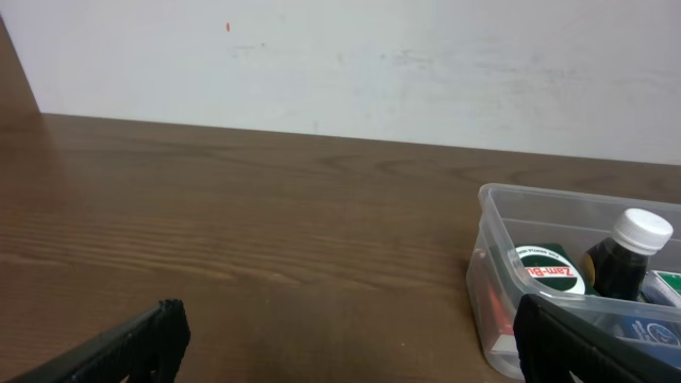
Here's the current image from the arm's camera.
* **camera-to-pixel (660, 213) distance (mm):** 298
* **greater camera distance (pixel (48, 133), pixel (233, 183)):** pixel (48, 133)
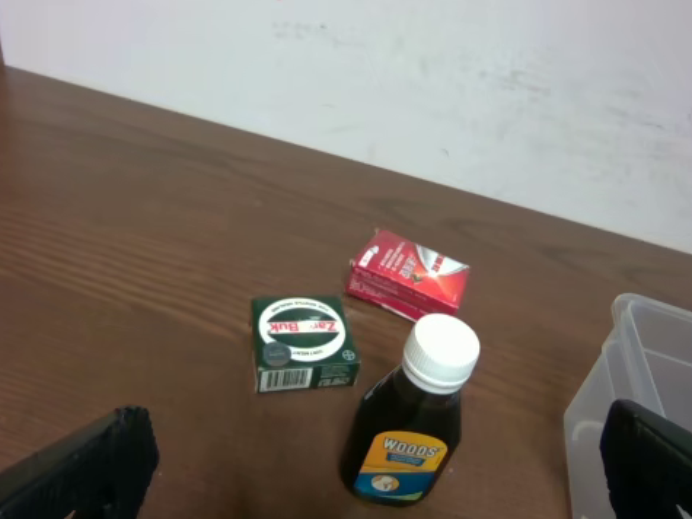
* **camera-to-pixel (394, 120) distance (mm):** 558
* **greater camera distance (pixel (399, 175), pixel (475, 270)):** pixel (399, 175)
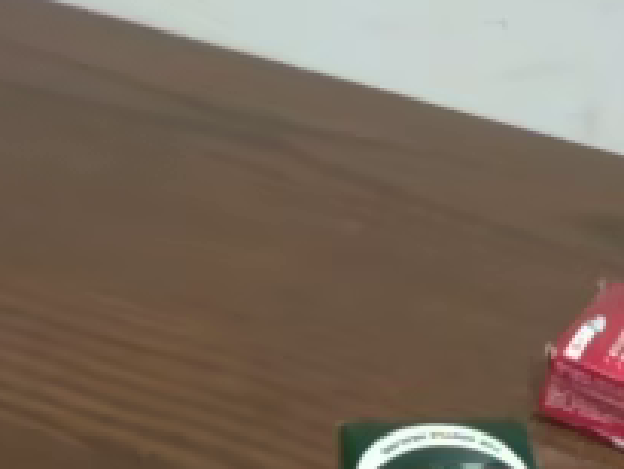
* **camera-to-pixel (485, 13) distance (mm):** 573
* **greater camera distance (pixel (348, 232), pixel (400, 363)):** pixel (348, 232)
